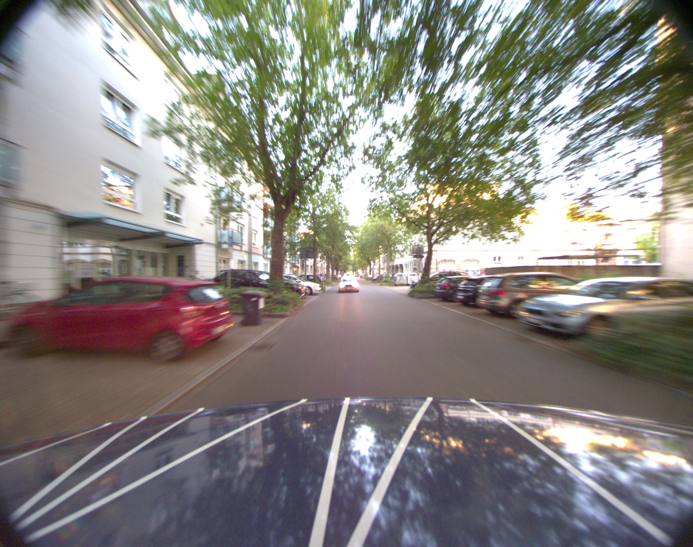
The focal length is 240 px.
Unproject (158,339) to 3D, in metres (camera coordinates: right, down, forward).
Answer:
(-3.24, 1.08, 4.16)

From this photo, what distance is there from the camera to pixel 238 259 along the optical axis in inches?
769

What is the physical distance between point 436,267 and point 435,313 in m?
23.7

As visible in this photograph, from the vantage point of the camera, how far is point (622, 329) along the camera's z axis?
4.75 meters

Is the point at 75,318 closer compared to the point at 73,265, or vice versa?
the point at 75,318

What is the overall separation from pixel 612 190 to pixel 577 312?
6504 mm

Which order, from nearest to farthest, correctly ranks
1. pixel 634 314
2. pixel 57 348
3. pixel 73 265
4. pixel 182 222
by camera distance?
pixel 57 348
pixel 634 314
pixel 73 265
pixel 182 222

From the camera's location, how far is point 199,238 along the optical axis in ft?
47.4

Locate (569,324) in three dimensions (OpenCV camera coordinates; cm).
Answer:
(499, 109, 547)

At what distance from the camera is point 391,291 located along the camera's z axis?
22.4 m

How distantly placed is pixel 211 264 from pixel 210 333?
1261 cm

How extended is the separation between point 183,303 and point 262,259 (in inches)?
833

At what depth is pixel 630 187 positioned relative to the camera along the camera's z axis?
326 inches

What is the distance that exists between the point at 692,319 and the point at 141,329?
9227mm

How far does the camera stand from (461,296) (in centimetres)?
1145

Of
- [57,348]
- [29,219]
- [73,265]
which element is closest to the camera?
[57,348]

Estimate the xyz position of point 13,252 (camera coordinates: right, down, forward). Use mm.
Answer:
(-8844, -622, 6432)

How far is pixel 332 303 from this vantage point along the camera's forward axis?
14.0m

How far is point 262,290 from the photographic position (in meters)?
11.0

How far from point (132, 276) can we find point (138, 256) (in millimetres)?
3403

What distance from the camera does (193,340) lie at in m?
4.32

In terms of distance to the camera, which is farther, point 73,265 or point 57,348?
point 73,265

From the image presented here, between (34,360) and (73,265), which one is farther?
(73,265)
